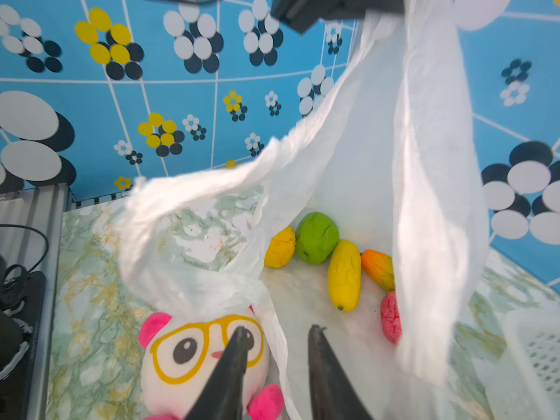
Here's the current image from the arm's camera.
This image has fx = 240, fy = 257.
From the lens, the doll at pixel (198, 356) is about 21.6 cm away.
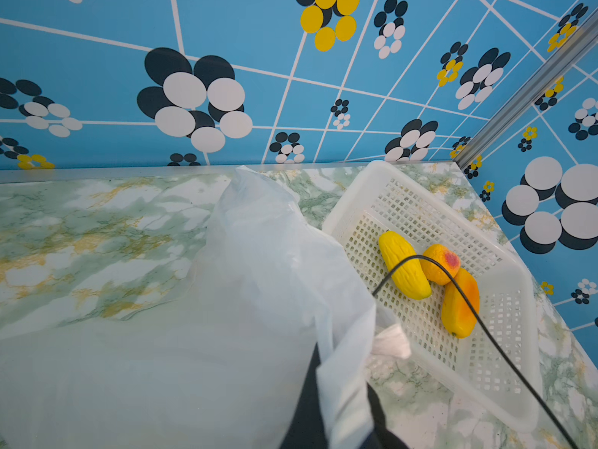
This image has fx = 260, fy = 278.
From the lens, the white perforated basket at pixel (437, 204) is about 44.8 cm away.
